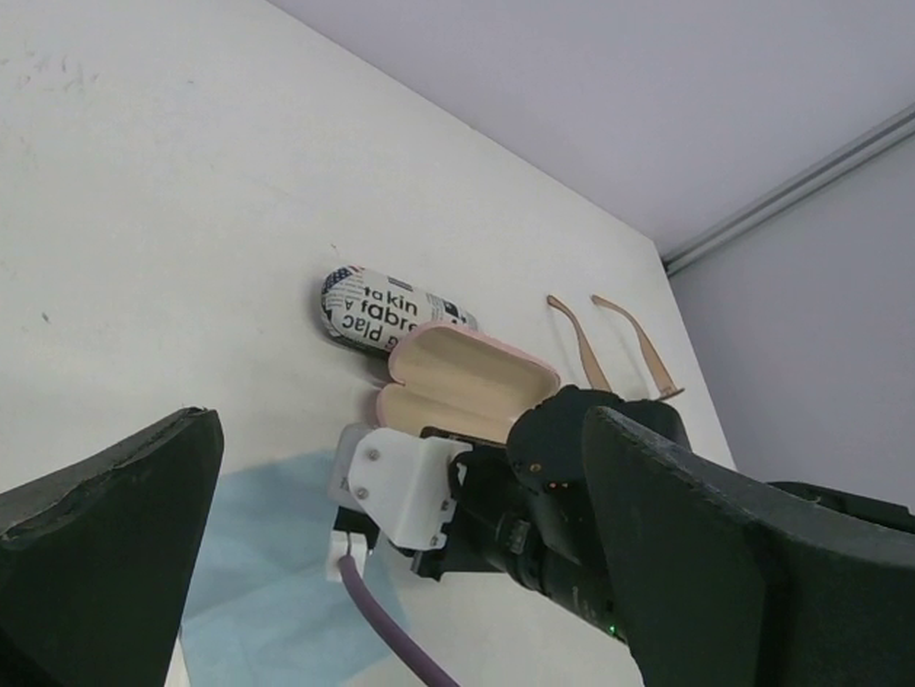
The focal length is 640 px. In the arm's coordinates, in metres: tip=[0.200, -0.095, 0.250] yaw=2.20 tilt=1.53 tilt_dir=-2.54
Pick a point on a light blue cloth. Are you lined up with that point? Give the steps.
Light blue cloth: pixel (275, 628)
Where the gripper would land if lowered vertically: (112, 630)
Offset right in the picture ≈ 0.084 m
Offset up in the picture ≈ 0.013 m
Picture right, in the arm's axes = (cos(yaw), sin(yaw)) = (cos(2.20), sin(2.20)) = (-0.589, 0.808)
Picture up, in the arm's axes = (-sin(yaw), cos(yaw)) = (-0.808, -0.589)
Move = offset right × picture right + offset up × picture up = 0.084 × (-0.589, 0.808) + 0.013 × (-0.808, -0.589) = (-0.060, 0.060) m
Goal = tip + move = (0.200, -0.095) + (-0.060, 0.060) = (0.140, -0.035) m
Distance to move = √((-0.060)² + 0.060²) = 0.085 m
Lined up (within 0.02 m)? 0.085 ≥ 0.02, so no
